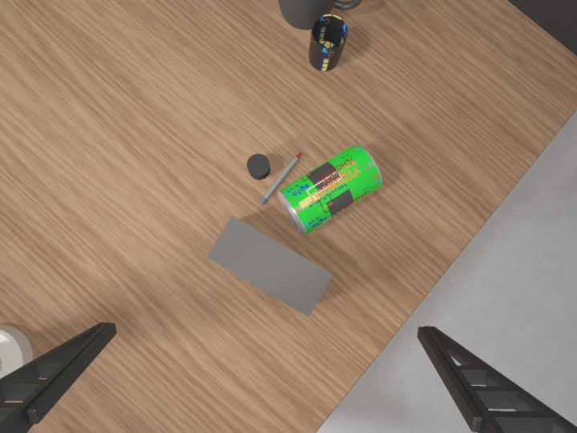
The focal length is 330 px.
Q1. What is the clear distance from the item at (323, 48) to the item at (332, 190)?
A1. 121 mm.

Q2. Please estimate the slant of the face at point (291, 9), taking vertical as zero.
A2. 5 deg.

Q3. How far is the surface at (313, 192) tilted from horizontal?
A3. 9 deg.

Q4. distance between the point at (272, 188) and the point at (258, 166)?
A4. 36 mm.

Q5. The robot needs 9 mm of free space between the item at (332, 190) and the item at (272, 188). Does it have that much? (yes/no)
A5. Yes.

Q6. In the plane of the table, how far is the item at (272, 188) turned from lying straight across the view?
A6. 52 deg.

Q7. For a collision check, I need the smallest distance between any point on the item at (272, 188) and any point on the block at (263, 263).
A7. 34 mm.

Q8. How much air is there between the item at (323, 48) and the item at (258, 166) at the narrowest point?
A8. 151 mm.

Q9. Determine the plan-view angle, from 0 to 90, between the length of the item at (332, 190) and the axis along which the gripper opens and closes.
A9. 33 deg.

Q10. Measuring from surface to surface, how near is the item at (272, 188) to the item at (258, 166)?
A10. 12 mm.

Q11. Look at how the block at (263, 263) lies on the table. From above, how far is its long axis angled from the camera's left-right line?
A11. 30 deg.

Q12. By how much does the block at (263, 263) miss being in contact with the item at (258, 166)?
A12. 60 mm.

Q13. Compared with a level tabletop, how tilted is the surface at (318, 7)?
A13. 87 deg.

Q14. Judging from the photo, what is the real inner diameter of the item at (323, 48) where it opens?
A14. 44 mm.

